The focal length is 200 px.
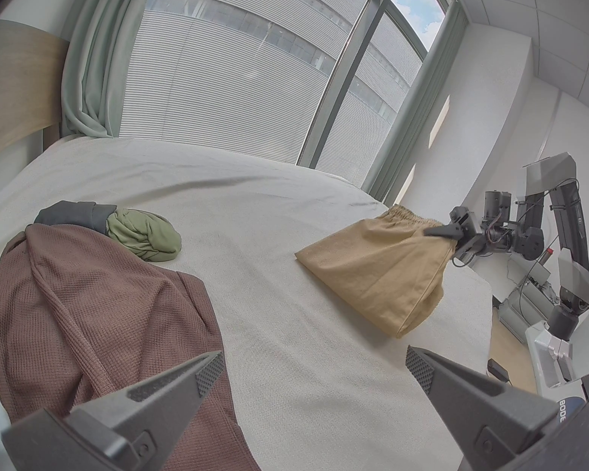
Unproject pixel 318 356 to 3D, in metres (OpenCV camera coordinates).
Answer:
(0.029, 0.156, 0.224)

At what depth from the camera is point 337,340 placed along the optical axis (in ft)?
0.830

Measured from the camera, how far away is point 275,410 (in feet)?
0.498

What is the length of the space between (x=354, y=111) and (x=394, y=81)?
1.811ft

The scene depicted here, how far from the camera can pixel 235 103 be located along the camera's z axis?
3.591 ft

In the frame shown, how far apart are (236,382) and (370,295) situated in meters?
0.218

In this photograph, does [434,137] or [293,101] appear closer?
[293,101]

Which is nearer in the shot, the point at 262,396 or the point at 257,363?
the point at 262,396

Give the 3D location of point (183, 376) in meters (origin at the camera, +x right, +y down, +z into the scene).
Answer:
(-0.044, 0.053, 0.059)

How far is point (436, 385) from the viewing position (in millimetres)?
54

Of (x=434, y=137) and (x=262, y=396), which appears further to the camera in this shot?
(x=434, y=137)

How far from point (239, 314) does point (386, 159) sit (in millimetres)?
2006

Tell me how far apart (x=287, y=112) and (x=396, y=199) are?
1.483m

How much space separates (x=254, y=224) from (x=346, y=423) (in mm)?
405

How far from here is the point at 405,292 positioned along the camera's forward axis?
0.248 metres

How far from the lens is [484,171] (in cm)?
138.8

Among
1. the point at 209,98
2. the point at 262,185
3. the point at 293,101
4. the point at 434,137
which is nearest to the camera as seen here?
the point at 262,185

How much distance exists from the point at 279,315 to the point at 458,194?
2141mm

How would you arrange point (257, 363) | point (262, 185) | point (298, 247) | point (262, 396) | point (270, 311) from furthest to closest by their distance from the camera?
1. point (262, 185)
2. point (298, 247)
3. point (270, 311)
4. point (257, 363)
5. point (262, 396)

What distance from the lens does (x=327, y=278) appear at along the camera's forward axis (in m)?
0.331

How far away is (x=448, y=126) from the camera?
60.60 inches

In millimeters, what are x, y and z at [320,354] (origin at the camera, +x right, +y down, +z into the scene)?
(32, 155, 227)

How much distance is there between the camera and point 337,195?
1.004 m
